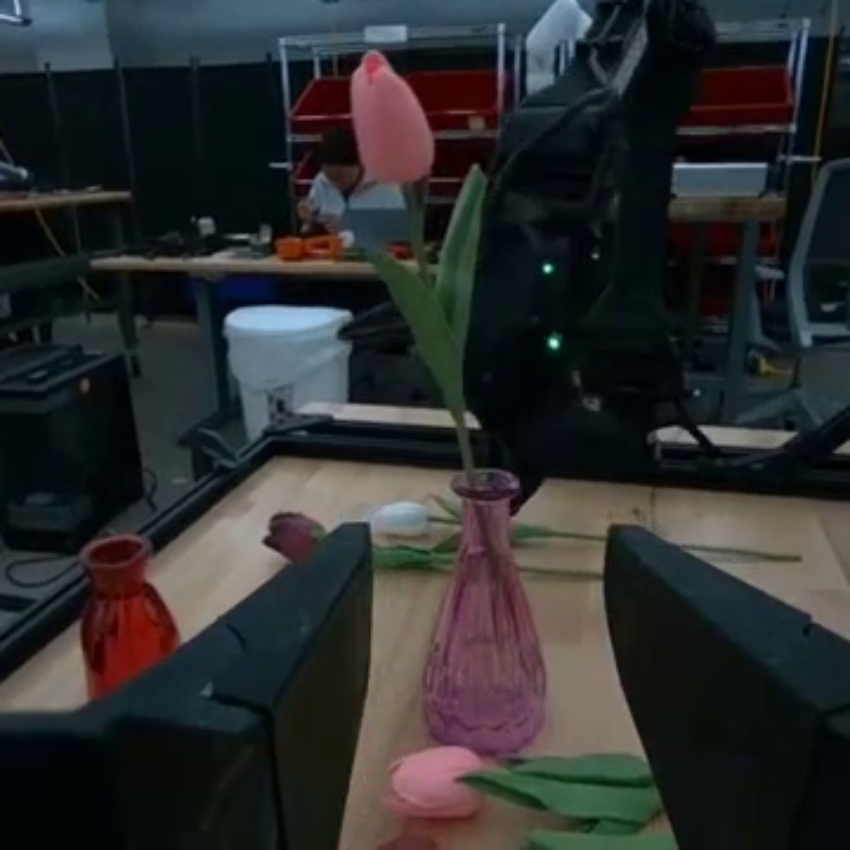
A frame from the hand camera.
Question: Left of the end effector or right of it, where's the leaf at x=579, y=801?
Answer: It's right for the leaf at x=579, y=801.

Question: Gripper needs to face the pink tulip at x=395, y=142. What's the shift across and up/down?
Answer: You'd go 2.6 cm left and 6.0 cm up.

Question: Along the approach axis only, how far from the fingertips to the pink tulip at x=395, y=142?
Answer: Around 24.5 cm to go.

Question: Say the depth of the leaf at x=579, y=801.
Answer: The leaf at x=579, y=801 sits about 36.2 cm away.

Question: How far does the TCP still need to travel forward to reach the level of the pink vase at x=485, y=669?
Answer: About 24.9 cm along the axis.

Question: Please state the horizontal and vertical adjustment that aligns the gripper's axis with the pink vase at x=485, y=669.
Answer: The gripper should go 1.9 cm right and 20.7 cm down.

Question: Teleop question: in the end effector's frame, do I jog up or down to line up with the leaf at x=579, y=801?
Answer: In gripper coordinates, pointing straight at the leaf at x=579, y=801 requires the gripper to move down.

